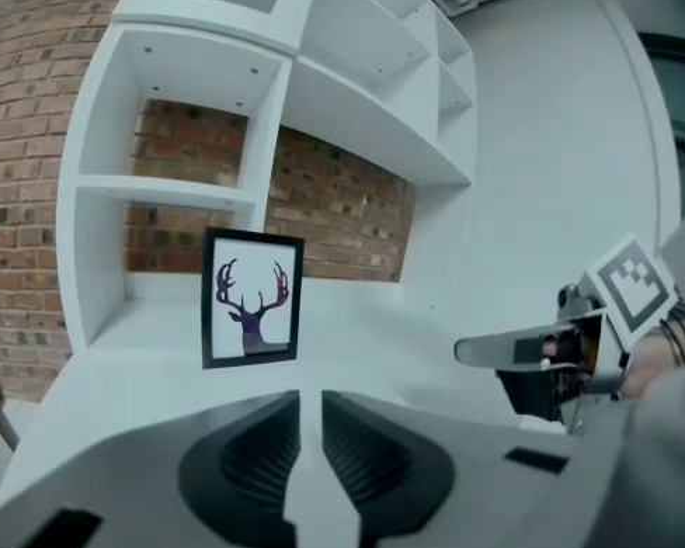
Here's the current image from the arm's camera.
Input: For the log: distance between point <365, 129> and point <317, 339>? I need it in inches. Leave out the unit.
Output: 21
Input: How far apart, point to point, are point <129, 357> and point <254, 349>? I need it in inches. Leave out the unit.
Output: 8
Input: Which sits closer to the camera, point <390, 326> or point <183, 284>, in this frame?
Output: point <183, 284>
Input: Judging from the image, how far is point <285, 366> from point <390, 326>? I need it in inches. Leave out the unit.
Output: 14
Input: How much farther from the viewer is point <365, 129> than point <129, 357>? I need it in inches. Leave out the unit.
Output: 12
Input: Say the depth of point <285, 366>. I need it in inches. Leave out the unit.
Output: 12
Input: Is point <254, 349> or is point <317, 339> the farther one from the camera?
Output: point <317, 339>
